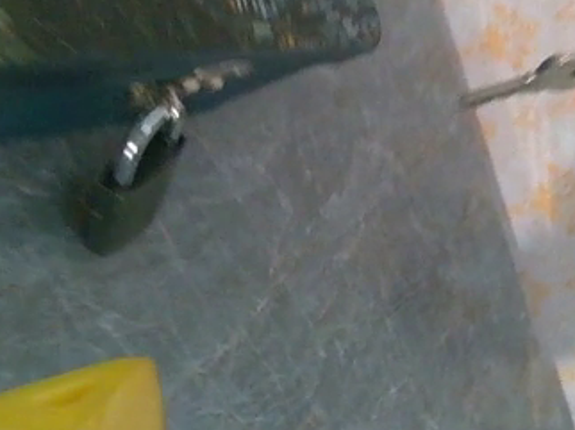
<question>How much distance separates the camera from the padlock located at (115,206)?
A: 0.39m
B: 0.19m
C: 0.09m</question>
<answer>B</answer>
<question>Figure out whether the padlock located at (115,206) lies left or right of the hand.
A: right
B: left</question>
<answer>B</answer>
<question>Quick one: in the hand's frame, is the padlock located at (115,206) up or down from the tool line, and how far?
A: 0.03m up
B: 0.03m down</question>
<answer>B</answer>
